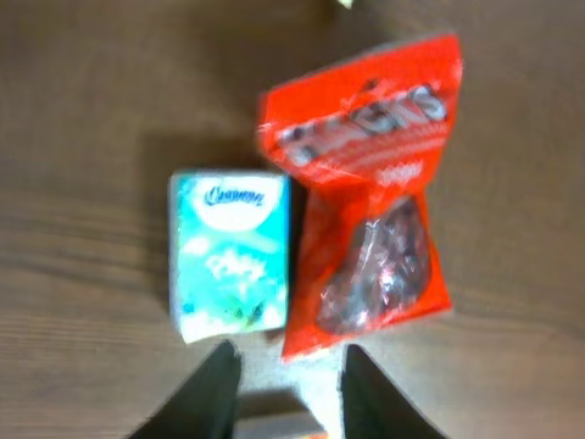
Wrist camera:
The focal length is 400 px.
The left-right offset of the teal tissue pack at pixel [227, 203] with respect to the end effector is 1 inch to the left.
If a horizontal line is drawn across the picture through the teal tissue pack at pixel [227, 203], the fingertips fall below it.
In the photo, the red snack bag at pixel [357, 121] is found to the right of the gripper.
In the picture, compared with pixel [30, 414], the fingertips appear higher.
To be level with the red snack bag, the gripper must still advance 4 inches.
